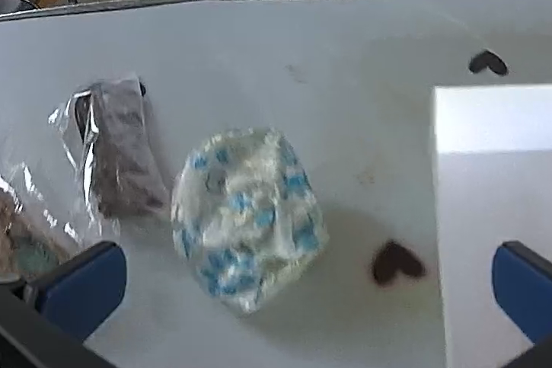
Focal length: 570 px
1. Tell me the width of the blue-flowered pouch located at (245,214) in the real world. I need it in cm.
roughly 7.4 centimeters
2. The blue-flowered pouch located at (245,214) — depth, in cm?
roughly 26.2 centimeters
